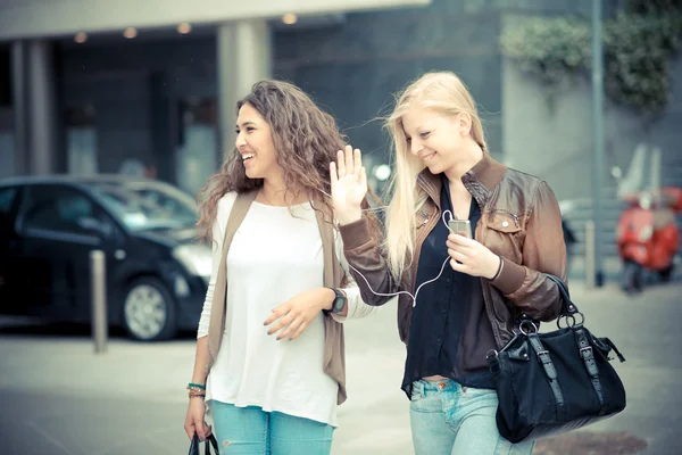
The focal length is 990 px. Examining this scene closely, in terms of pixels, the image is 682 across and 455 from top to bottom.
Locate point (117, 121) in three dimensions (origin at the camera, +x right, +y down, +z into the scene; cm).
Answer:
(-492, -234, 2192)

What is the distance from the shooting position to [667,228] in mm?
12797

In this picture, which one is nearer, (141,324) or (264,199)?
(264,199)

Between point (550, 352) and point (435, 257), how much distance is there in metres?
0.42

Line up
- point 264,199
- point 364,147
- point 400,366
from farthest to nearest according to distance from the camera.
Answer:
point 364,147
point 400,366
point 264,199

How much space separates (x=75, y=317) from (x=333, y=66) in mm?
10593

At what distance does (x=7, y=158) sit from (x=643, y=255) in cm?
1636

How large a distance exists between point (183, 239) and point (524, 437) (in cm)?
714

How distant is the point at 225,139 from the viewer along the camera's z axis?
631 inches

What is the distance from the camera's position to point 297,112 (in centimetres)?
323

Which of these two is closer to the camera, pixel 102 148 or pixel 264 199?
pixel 264 199

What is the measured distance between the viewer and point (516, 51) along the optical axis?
58.7 feet

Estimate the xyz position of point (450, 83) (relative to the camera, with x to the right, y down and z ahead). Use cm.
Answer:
(32, -42, 288)

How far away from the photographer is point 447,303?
286 centimetres

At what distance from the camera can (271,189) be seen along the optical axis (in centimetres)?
328

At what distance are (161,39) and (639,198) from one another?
1195cm

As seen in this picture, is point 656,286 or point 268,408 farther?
point 656,286

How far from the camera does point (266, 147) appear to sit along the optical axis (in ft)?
10.5

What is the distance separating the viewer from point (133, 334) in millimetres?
9617

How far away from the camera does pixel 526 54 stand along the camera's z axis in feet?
58.6

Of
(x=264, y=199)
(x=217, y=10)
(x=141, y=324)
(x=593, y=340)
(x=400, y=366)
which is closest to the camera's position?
(x=593, y=340)

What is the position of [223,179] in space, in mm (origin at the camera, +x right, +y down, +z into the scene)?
(-398, -163, 3361)

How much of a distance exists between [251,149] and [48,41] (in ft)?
54.3
